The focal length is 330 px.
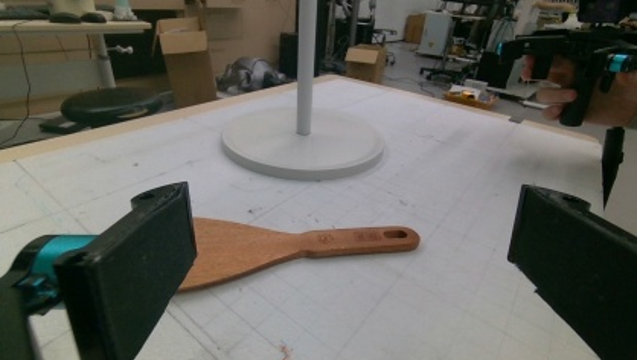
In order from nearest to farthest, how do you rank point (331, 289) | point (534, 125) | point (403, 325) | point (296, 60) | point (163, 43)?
point (403, 325) < point (331, 289) < point (534, 125) < point (163, 43) < point (296, 60)

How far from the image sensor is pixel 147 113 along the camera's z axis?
113.3 cm

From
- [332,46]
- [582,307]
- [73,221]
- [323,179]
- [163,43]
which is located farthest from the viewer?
[332,46]

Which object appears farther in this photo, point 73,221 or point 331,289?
point 73,221

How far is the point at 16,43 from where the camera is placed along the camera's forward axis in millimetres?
1493

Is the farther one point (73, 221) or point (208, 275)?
point (73, 221)

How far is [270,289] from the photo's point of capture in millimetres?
222

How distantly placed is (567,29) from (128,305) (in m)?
0.51

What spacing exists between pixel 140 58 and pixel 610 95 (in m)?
2.77

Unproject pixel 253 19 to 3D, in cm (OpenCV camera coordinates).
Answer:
(-59.1, -147.2, 301.1)

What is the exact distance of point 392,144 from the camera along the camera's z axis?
1.477 feet

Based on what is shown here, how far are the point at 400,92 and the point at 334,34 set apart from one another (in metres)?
3.38

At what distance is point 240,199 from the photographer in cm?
31.1

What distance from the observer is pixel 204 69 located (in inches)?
87.00

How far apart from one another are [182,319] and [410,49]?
17.495 ft

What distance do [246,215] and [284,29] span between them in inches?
135.18

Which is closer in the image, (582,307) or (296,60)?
(582,307)

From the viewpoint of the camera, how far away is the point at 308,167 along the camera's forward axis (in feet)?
1.15

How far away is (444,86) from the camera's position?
136.70 inches

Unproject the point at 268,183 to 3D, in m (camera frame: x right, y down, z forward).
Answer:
(-0.050, 0.004, 0.339)

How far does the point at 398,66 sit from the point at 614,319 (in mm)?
4479

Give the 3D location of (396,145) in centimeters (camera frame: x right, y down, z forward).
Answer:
(10.6, -4.6, 44.8)

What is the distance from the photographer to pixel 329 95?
63.7 centimetres
